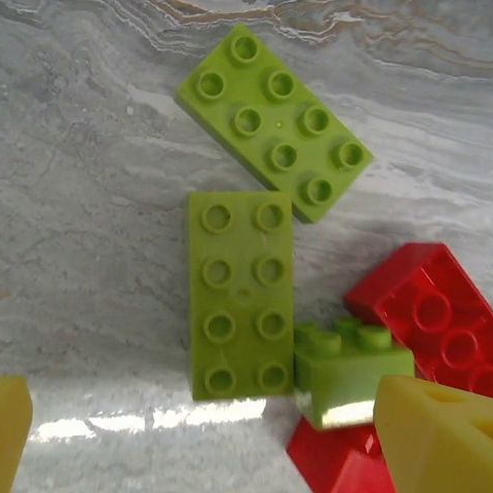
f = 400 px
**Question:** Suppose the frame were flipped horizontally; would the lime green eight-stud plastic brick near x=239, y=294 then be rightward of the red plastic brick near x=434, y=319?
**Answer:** yes

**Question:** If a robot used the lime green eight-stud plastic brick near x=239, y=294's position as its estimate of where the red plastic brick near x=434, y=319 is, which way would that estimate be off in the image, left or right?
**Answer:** left

